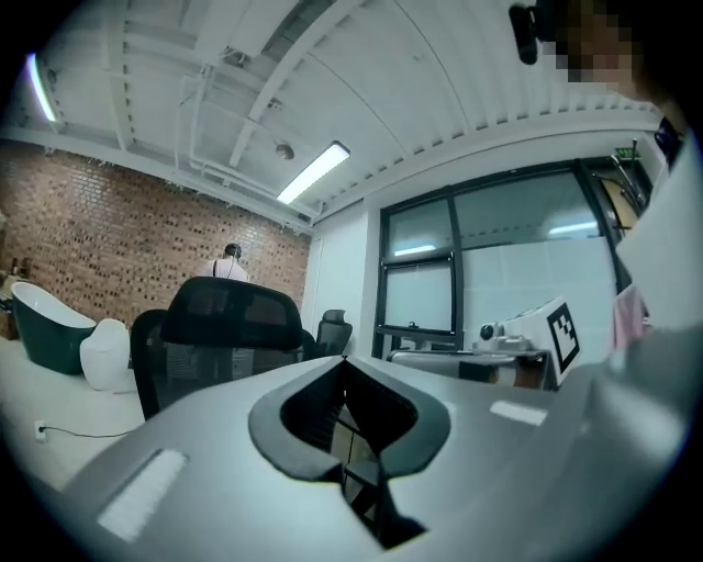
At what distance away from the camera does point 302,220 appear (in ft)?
9.585

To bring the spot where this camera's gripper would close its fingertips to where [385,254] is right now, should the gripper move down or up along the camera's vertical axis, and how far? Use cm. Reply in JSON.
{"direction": "up", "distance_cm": 37.3}

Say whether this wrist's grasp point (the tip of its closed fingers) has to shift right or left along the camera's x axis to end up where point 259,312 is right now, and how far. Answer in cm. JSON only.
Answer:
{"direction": "left", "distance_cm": 24.1}

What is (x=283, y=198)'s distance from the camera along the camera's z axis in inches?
77.47

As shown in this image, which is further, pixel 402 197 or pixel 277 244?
pixel 277 244

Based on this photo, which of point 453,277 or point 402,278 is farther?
point 402,278

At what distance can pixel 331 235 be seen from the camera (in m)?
2.626

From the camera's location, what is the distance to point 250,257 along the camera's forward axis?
2.289m

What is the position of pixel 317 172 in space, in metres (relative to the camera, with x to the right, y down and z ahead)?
(-0.297, -1.084, 1.534)

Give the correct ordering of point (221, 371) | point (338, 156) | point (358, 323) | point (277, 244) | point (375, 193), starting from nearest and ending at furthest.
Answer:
point (221, 371), point (338, 156), point (358, 323), point (375, 193), point (277, 244)

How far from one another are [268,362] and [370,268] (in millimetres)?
1718

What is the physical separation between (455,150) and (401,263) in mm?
1396

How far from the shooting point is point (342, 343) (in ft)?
5.726

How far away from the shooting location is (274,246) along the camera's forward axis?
2564mm

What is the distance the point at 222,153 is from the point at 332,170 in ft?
4.956

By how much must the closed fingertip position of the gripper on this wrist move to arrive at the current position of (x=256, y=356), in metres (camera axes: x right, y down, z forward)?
(-0.263, 0.169, 0.300)

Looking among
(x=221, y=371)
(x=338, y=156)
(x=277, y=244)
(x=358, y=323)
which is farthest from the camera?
(x=277, y=244)

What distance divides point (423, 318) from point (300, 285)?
205.3 centimetres

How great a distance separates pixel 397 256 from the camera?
78.85 inches

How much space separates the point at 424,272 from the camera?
5.760 ft

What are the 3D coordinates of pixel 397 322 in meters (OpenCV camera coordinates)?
(0.589, 0.523, 1.863)

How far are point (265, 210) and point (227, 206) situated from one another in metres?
0.576

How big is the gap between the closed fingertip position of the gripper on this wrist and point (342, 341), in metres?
1.763

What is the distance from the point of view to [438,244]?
5.672 ft

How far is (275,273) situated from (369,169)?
207.7cm

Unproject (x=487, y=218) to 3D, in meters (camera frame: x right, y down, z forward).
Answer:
(1.490, -0.626, 1.400)
